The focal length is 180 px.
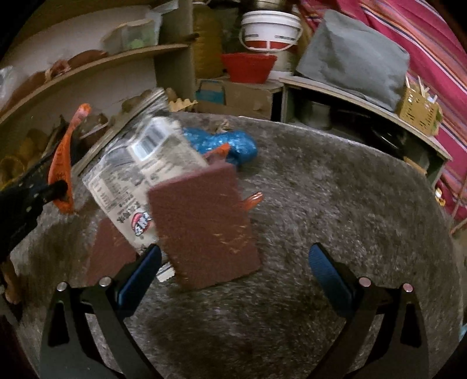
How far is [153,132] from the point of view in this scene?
109mm

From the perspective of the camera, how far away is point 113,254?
0.13m

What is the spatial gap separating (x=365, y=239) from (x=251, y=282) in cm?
12.7

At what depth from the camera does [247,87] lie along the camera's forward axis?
0.54m

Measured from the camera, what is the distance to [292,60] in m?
0.67

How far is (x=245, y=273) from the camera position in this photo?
128 millimetres

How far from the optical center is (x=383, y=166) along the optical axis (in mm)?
237

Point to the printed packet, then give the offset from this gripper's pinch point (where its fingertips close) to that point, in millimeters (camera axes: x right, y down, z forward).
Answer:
[140,181], offset (-68, -44, -13)

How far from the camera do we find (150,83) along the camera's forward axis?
2.275 ft

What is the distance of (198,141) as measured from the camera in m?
0.22

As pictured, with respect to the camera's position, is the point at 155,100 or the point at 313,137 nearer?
the point at 155,100

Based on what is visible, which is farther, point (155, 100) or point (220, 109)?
point (220, 109)

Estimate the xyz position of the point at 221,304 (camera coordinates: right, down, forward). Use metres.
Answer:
(-0.009, 0.084, 0.114)

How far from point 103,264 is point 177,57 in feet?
2.55

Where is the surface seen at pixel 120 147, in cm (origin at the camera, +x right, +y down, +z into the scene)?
(-8.4, -3.3, 11.1)

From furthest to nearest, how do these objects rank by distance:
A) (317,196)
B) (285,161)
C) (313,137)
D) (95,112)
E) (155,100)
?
(95,112), (313,137), (285,161), (317,196), (155,100)

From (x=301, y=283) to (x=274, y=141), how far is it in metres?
0.21

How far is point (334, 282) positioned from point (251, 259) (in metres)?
0.07
